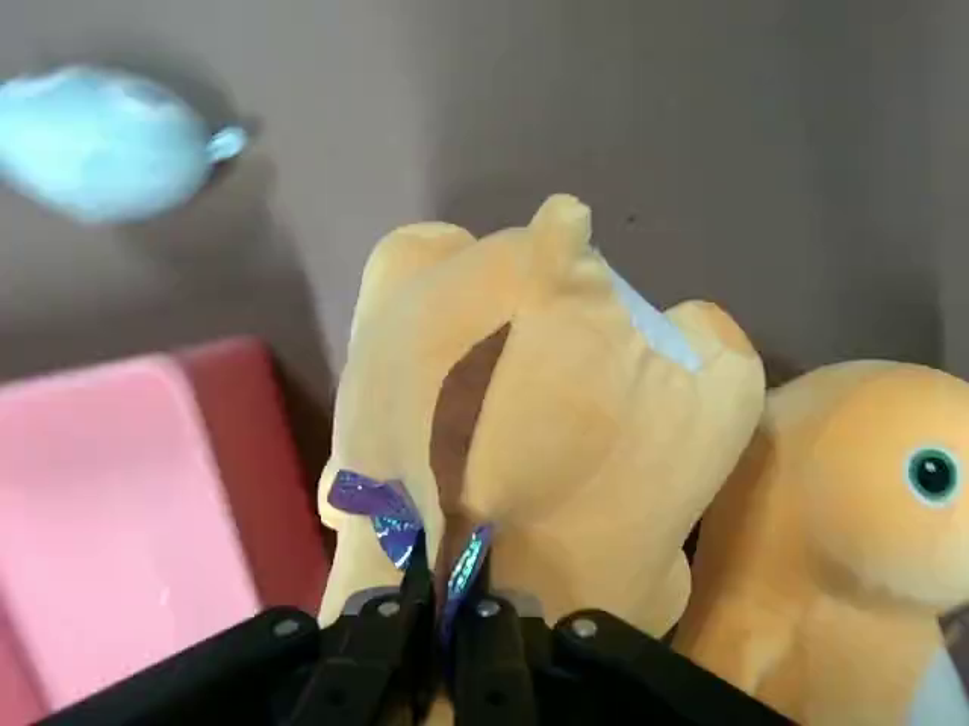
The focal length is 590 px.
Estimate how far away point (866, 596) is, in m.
0.238
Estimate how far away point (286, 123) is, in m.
0.304
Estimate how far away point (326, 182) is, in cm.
31.1
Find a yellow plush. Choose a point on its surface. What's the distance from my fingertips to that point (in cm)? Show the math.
Where the fingertips would meet: at (456, 561), depth ≈ 15.6 cm
Yellow plush: at (506, 389), depth ≈ 13.5 cm
Forward = object depth - fingertip depth = 13.5 - 15.6 = -2.1 cm
Right of the fingertips ≈ 1.3 cm
Down from the fingertips ≈ -4.6 cm
Total distance = √(forward² + right² + down²) = √((-2.1)² + 1.3² + (-4.6)²) = 5.2 cm
